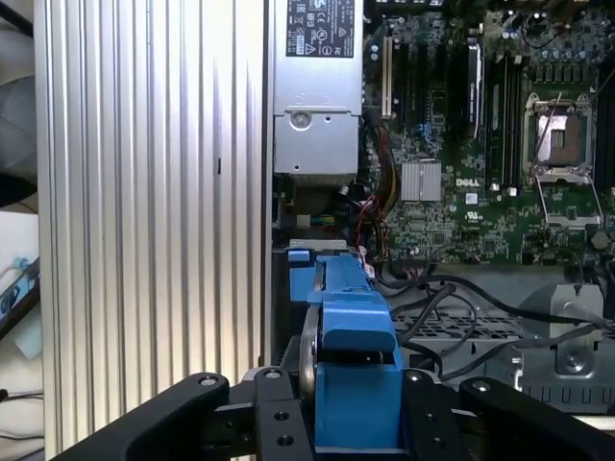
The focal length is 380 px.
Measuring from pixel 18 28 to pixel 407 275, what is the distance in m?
0.684

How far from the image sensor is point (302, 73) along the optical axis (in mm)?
281

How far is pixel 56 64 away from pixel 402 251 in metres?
0.462

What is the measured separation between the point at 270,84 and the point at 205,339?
310 mm

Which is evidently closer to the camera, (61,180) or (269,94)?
(269,94)

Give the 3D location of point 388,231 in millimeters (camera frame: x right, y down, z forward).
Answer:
(92, -4, 430)

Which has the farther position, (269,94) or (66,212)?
(66,212)

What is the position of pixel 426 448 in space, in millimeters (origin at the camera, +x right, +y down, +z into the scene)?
(27, 47, 84)

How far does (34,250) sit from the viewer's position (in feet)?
1.829

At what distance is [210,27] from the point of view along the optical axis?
0.446 meters

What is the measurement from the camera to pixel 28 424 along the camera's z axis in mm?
562

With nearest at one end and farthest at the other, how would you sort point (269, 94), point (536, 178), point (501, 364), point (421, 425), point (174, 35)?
point (421, 425) → point (269, 94) → point (501, 364) → point (536, 178) → point (174, 35)

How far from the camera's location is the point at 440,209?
42.9 centimetres

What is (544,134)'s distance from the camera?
0.387 metres

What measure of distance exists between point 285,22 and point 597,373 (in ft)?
1.359

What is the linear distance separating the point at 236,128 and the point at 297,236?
0.622ft

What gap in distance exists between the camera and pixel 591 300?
35.0cm

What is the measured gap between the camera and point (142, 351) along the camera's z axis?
0.453 meters

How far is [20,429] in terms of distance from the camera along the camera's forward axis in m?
0.563

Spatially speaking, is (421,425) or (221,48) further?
(221,48)

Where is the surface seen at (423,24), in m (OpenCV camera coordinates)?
(0.129, -0.235, 0.419)

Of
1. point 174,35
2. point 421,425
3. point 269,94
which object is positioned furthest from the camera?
point 174,35

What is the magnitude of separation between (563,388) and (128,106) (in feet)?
1.804
